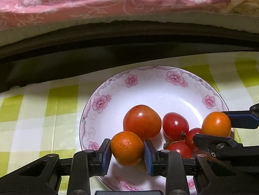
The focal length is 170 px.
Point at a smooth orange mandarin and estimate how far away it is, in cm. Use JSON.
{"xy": [216, 124], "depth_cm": 15.0}
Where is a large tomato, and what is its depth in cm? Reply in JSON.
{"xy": [142, 121], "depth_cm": 17.5}
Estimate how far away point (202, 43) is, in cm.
24.3
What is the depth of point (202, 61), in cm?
26.2
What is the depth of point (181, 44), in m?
0.248
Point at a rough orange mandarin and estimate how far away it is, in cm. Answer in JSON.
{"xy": [127, 151], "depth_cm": 13.2}
